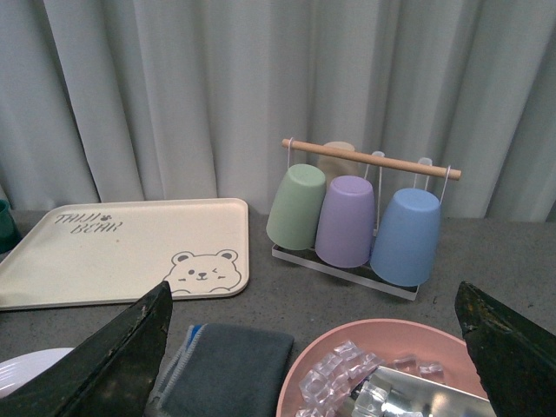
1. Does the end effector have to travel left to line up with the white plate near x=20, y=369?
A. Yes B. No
A
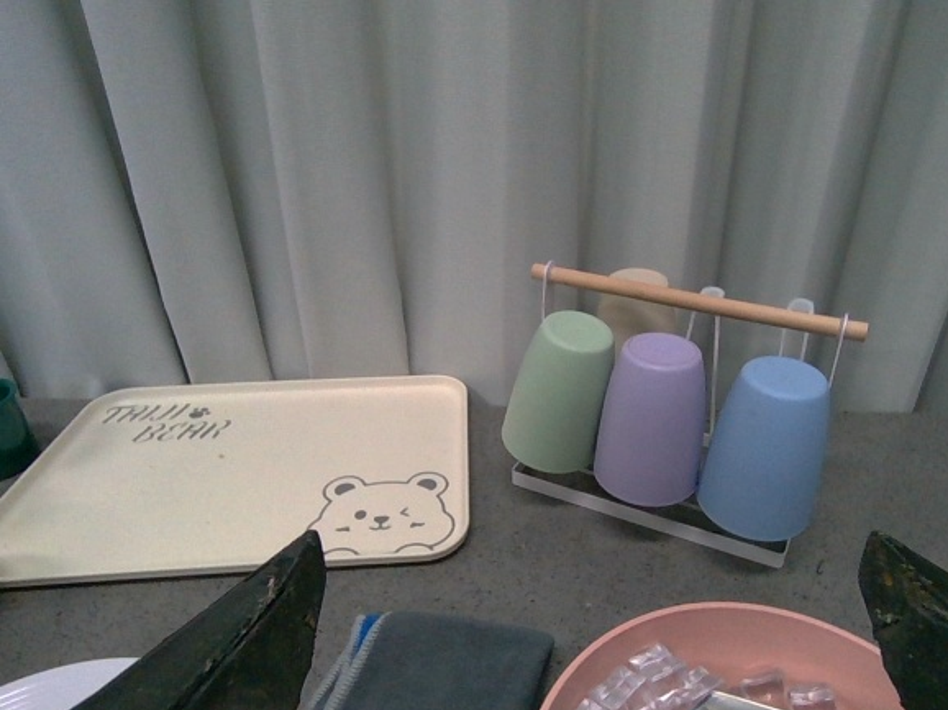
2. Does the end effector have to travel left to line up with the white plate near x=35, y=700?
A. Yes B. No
A
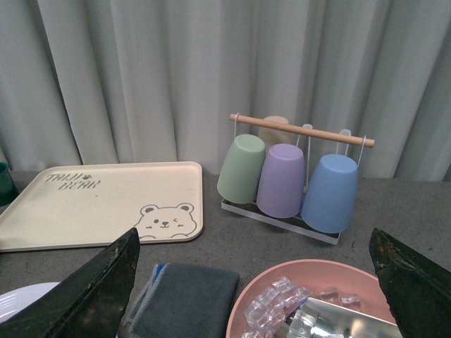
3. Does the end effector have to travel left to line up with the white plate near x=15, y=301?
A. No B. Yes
B
